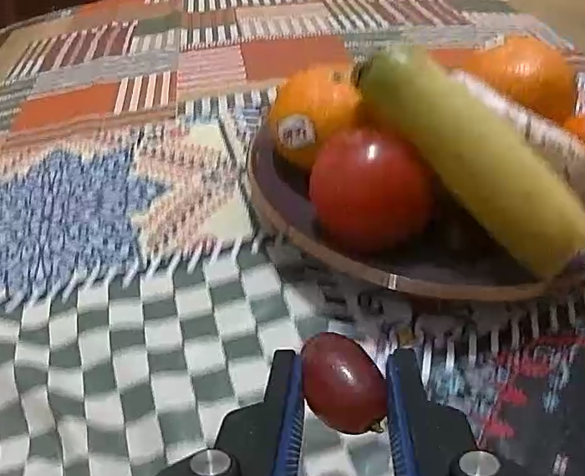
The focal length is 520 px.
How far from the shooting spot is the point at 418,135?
187mm

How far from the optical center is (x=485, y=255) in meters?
0.20

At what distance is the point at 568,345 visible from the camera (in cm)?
18.1

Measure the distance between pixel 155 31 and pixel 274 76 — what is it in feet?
1.18

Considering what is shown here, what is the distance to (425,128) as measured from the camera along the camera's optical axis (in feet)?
0.60

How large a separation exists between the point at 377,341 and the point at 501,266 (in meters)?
0.06

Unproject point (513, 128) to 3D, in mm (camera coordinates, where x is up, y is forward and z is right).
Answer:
(45, 191, 89)

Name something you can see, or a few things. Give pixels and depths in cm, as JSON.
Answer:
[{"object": "small dark red fruit", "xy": [343, 382], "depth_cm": 11.8}, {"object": "tomato", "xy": [371, 191], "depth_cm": 18.8}, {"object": "patchwork cloth", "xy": [29, 282], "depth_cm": 22.9}, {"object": "plate", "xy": [280, 219], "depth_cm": 21.1}, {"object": "long yellow-green fruit", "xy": [477, 170], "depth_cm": 17.5}]

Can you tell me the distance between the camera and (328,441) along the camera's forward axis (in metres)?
0.16

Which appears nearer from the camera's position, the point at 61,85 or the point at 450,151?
the point at 450,151

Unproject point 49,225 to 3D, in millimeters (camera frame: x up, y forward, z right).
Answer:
(7, 259, -133)

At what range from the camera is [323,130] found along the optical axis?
223 mm

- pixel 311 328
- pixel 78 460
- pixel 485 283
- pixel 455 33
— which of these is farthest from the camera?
pixel 455 33

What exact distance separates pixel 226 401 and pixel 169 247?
9.0cm

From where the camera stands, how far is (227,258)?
0.759 ft

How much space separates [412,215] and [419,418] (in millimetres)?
112

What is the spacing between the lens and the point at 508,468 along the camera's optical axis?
0.07 meters

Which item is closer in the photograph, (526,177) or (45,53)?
(526,177)
